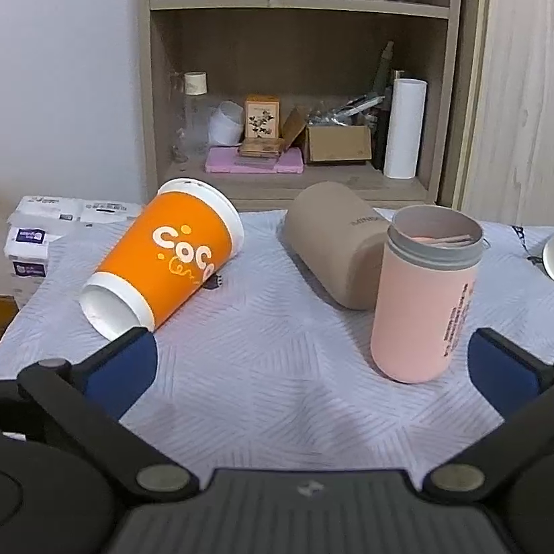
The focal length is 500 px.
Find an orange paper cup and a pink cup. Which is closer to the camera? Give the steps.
Orange paper cup: pixel (191, 229), depth ≈ 38.4 cm
Pink cup: pixel (433, 248), depth ≈ 27.8 cm
Comparison: 27.8 < 38.4
Closer: pink cup
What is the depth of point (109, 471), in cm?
6.0
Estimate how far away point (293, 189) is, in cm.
84.2
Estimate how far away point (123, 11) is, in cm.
100.0
